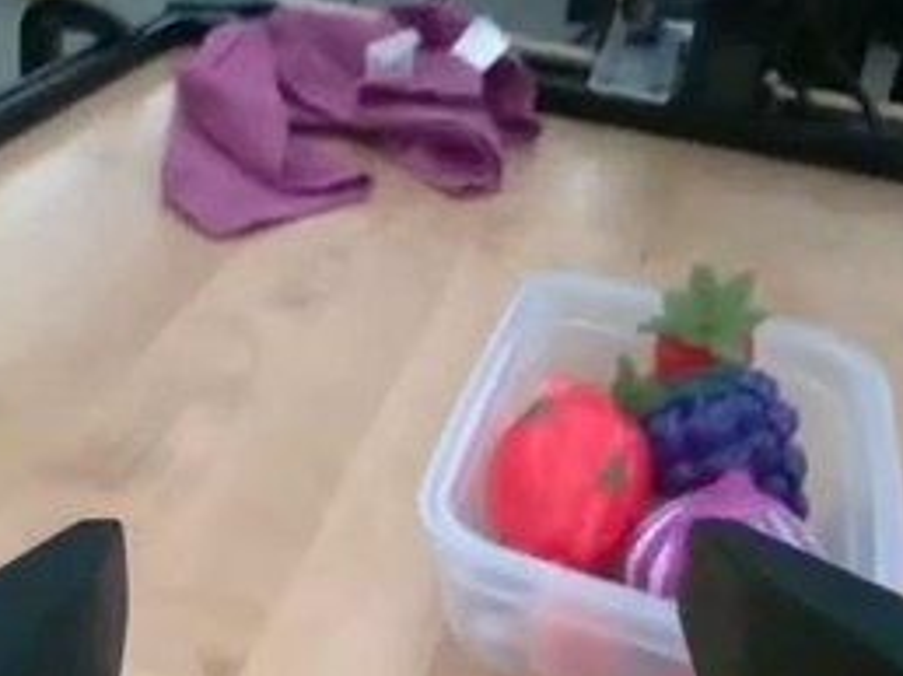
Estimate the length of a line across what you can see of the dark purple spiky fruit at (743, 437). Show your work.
Real span: about 4.6 cm
Opposite edges: (641, 422), (800, 446)
Apparent span = sqrt((800 - 641)^2 + (446 - 422)^2) = 161 px
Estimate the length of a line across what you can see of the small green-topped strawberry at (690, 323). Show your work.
Real span: about 3.2 cm
Opposite edges: (654, 335), (755, 304)
Apparent span = sqrt((755 - 654)^2 + (335 - 304)^2) = 106 px
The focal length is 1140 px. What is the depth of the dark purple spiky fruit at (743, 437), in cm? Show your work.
Distance from the camera = focal length * real span / apparent span = 1140 * 4.6 / 161 = 32.6 cm
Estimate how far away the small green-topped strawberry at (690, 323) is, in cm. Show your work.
Distance from the camera = focal length * real span / apparent span = 1140 * 3.2 / 106 = 34.4 cm
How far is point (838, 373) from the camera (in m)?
0.37
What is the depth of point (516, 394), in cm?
36.7
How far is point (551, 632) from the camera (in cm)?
28.1
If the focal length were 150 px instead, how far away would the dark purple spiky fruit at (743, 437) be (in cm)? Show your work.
Distance from the camera = focal length * real span / apparent span = 150 * 4.6 / 161 = 4.3 cm
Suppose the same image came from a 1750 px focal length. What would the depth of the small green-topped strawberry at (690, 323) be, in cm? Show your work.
Distance from the camera = focal length * real span / apparent span = 1750 * 3.2 / 106 = 52.8 cm
